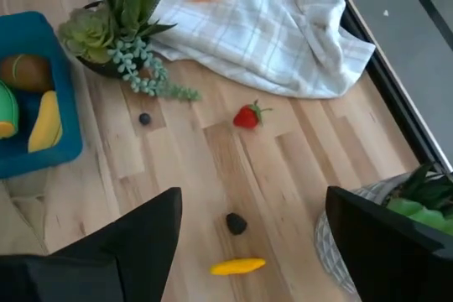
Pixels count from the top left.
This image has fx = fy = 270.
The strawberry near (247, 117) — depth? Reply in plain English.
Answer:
Roughly 0.364 m from the viewpoint.
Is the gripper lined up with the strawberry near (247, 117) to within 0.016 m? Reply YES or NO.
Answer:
NO
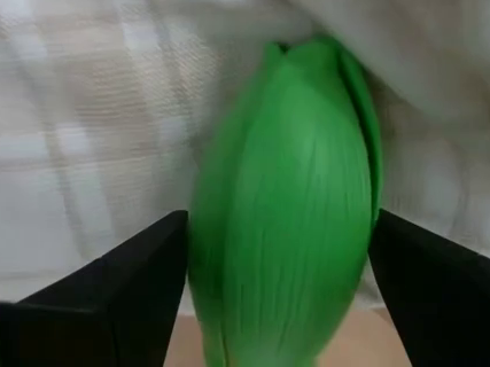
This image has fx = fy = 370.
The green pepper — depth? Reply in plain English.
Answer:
Roughly 0.078 m from the viewpoint.
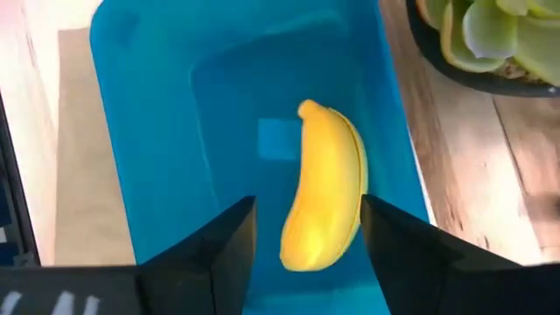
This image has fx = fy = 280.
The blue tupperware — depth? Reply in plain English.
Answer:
Roughly 0.157 m from the viewpoint.
